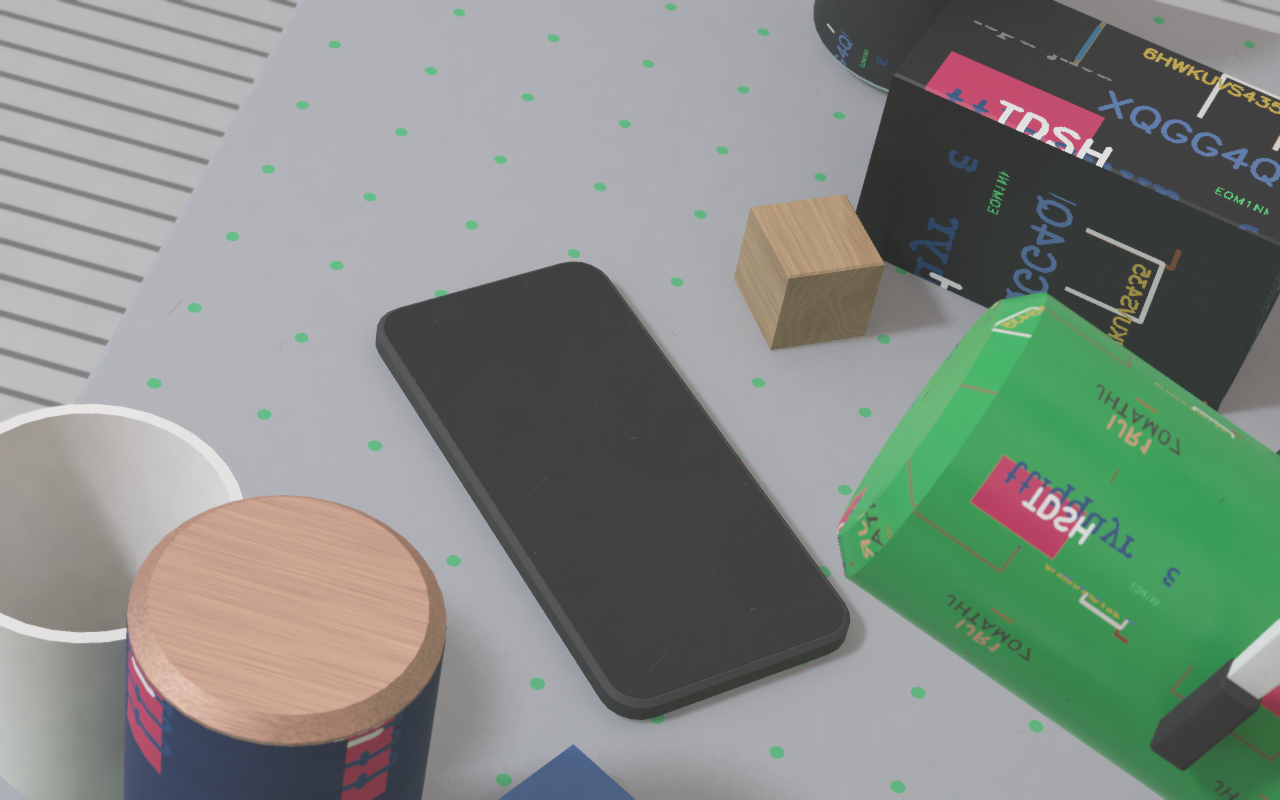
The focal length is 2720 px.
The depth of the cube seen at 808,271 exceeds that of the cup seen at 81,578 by 4.4 inches.
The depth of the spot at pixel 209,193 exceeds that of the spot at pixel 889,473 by 11.4 inches.
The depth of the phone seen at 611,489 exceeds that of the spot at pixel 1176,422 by 8.9 inches.
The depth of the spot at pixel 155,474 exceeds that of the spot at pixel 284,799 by 3.9 inches.
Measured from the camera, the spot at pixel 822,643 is 28.6 inches away.
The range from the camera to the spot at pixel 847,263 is 31.3 inches.
